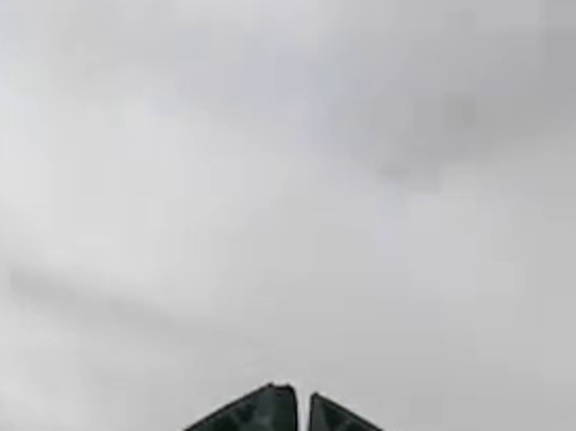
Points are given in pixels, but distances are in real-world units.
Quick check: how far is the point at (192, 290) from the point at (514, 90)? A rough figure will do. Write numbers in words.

Seventy-two millimetres.

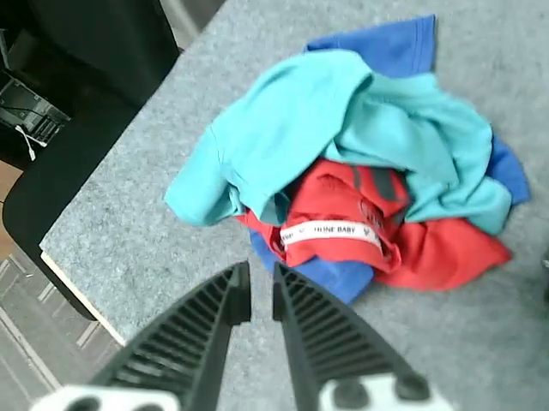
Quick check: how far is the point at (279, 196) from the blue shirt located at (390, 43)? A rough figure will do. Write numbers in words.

Two hundred seventeen millimetres.

